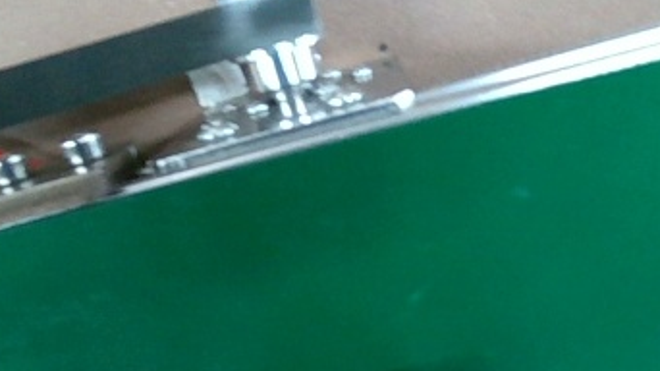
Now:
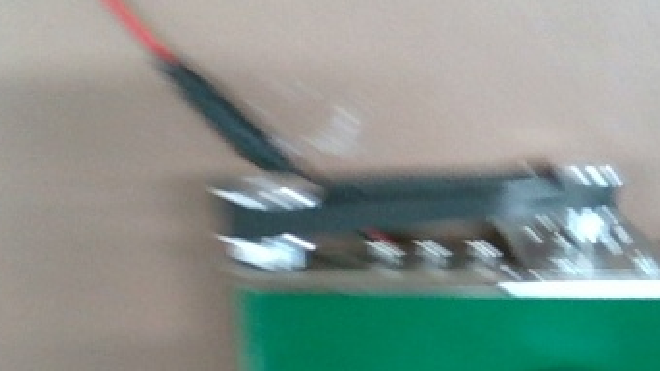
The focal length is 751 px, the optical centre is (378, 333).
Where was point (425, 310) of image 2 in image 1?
[6, 259]
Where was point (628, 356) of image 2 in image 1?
[348, 258]
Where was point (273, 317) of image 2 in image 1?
out of view
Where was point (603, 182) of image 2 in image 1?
out of view
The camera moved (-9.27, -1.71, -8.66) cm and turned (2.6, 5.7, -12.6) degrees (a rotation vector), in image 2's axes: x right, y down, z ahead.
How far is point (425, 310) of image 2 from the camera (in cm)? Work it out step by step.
Same point in image 1: (6, 259)
Lens distortion: small
Without the rotation = (6, 259) rotated by (-2.6, -5.7, 12.6) degrees = (-66, 198)
Parallax in x = -66 - 425 = -491 px
Pixels from centre = -66 - 378 = -444 px
Depth = (focal length · move right - pixels from centre · move ahead) / parallax = (751 · (-9.27) - (-444) · (-8.66)) / (-491) = (-6961.77 - 3845.04) / (-491) = -10806.81 / (-491) = 22.0 cm
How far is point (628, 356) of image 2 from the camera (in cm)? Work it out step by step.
Same point in image 1: (348, 258)
Lens distortion: small
Without the rotation = (348, 258) rotated by (-2.6, -5.7, 12.6) degrees = (287, 279)
Parallax in x = 287 - 628 = -341 px
Pixels from centre = 287 - 378 = -91 px
Depth = (focal length · move right - pixels from centre · move ahead) / parallax = (751 · (-9.27) - (-91) · (-8.66)) / (-341) = (-6961.77 - 788.06) / (-341) = -7749.83 / (-341) = 22.7 cm
